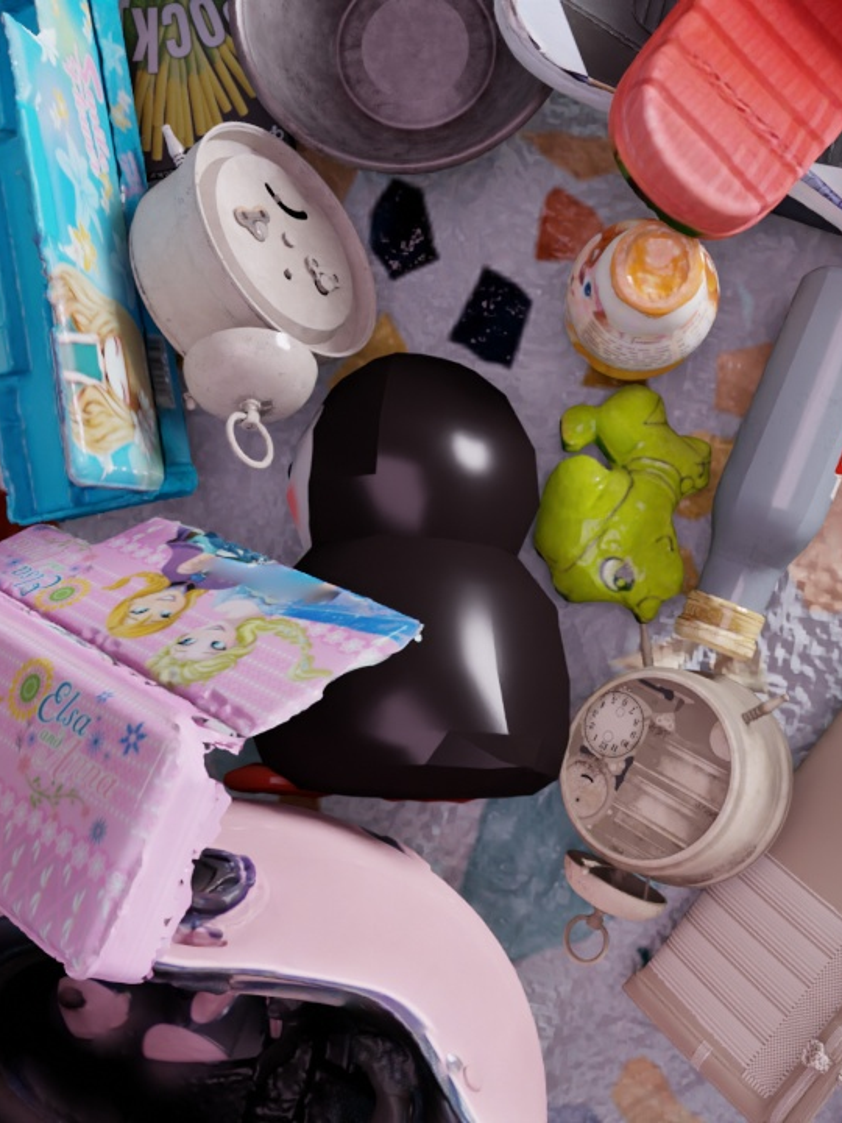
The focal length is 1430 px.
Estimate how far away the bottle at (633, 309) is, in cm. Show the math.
Edge pixels: (642, 218), (642, 380)
True size ~ 6.7 cm
Size in pixels = 380 - 218 = 162 px
Depth = focal length * true size / size in pixels = 1430 * 6.7 / 162 = 59.1 cm
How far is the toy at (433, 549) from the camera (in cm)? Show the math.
Edge pixels: (410, 353), (410, 799)
True size ~ 18.1 cm
Size in pixels = 799 - 353 = 446 px
Depth = focal length * true size / size in pixels = 1430 * 18.1 / 446 = 58.0 cm
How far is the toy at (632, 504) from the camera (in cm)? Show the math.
Edge pixels: (644, 384), (598, 602)
True size ~ 9.7 cm
Size in pixels = sqrt((644 - 598)**2 + (602 - 384)**2) = 223 px
Depth = focal length * true size / size in pixels = 1430 * 9.7 / 223 = 62.2 cm
